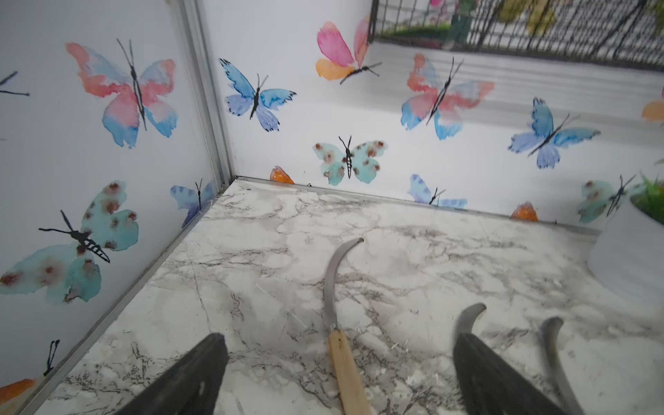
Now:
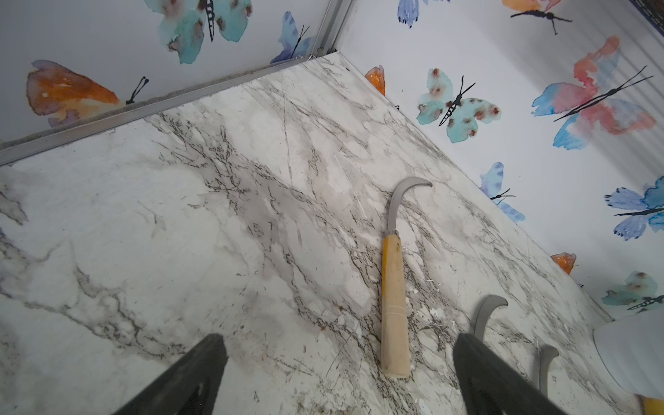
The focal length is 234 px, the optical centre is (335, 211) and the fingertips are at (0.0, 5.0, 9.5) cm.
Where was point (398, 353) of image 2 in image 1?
out of view
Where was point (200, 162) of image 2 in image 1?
[116, 402]
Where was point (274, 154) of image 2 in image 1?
[194, 331]
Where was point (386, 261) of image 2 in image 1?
[335, 366]
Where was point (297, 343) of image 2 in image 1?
out of view
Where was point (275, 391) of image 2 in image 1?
out of view
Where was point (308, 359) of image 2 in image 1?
out of view
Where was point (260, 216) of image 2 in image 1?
out of view
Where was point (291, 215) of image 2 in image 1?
[225, 388]
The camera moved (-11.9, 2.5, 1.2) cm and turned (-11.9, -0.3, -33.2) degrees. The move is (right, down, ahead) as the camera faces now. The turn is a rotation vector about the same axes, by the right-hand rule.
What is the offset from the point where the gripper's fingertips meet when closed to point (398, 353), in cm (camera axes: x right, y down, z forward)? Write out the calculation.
Same point in image 1: out of view, so can't triangulate
Depth ≈ 19.4 cm
Right of the camera ≈ 5.2 cm
Down from the camera ≈ 11.1 cm
From the fingertips = (right, down, depth) - fingertips = (5.2, 11.1, 19.4) - (0.0, 5.0, 9.5) = (5.2, 6.1, 9.9) cm
If I closed now, would that point be between the fingertips? no
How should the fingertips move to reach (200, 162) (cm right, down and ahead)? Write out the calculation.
Same point in image 1: (116, 402)
Lens distortion: small
Corrected for the turn = (116, 402) rotated by (11.9, 0.3, 33.2) degrees = (85, 203)
Shift in x = 85 - 200 = -115 px
Pixels from centre = 85 - 335 = -250 px
Depth = (focal length × move right - pixels from centre × move ahead) / shift = (234 × (-11.9) - (-250) × 1.2) / (-115) = (-2784.6 - (-300)) / (-115) = -2484.6 / (-115) = 21.6 cm
Right of the camera ≈ -12.5 cm
Down from the camera ≈ -4.2 cm
From the fingertips = (right, down, depth) - fingertips = (-12.5, -4.2, 21.6) - (0.0, 5.0, 9.5) = (-12.5, -9.2, 12.1) cm
If I closed now, would that point be between the fingertips? no
